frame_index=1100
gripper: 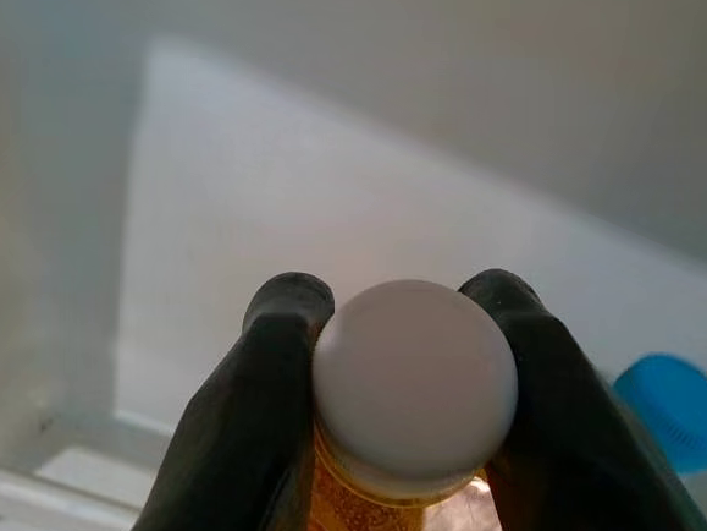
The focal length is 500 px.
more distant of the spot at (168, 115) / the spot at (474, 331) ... the spot at (168, 115)
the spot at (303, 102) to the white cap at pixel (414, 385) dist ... 4.1 inches
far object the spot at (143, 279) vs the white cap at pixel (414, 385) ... the spot at (143, 279)
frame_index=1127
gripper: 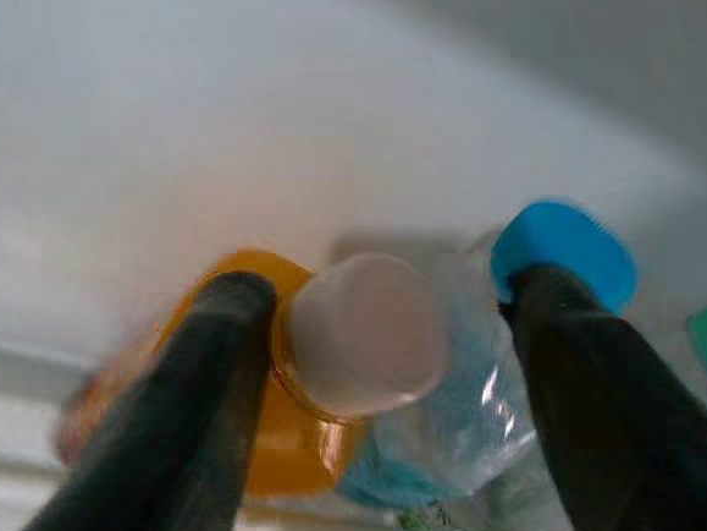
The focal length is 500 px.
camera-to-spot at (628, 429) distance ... 2.4 inches
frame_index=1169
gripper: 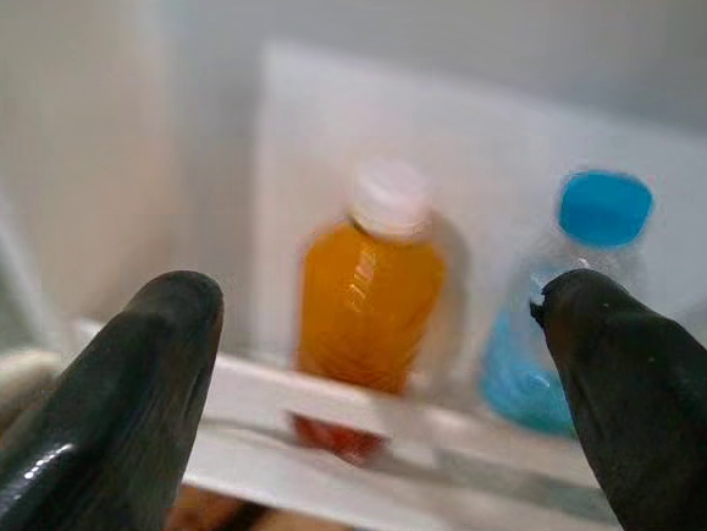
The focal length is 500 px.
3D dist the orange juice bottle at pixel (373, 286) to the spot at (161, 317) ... 5.3 inches
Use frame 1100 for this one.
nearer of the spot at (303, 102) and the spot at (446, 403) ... the spot at (446, 403)
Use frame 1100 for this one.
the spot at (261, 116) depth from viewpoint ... 5.8 inches
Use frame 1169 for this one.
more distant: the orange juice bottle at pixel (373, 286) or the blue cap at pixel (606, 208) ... the orange juice bottle
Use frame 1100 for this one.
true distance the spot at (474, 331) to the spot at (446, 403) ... 0.4 inches
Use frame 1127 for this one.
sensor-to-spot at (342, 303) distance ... 3.1 inches
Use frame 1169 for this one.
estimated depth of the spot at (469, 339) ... 10.7 inches
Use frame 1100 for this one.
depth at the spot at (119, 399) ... 8.2 inches
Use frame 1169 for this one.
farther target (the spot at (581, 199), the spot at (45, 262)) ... the spot at (45, 262)
